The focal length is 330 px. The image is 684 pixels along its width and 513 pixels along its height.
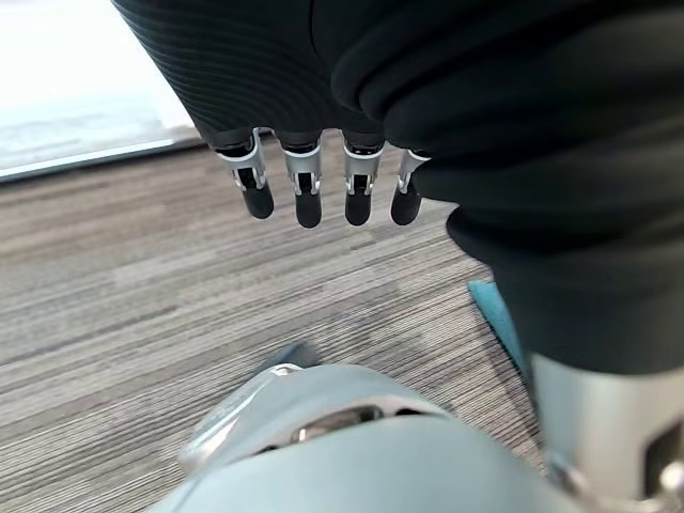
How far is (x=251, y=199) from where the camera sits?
0.522 ft

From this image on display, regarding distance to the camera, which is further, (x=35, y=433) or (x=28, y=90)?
(x=28, y=90)

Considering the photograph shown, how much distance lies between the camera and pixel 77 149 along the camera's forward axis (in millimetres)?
650

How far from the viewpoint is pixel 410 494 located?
0.105m

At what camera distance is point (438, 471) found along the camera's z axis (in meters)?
0.111

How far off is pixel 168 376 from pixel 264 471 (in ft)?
1.615

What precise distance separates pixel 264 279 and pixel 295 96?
0.556 metres

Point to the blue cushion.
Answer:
[496, 313]

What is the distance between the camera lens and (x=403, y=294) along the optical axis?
2.168ft

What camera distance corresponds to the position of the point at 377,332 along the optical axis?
2.030 ft

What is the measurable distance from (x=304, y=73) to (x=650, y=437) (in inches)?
4.32

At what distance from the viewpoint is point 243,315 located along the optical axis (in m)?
0.585

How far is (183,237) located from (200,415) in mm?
316

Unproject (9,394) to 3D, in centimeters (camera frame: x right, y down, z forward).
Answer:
(-49.6, 17.4, 48.3)

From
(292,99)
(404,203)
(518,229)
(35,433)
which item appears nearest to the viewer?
(518,229)

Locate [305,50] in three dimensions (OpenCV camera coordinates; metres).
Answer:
(-0.009, -0.047, 0.070)

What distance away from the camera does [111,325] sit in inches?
21.36

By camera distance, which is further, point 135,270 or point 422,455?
point 135,270
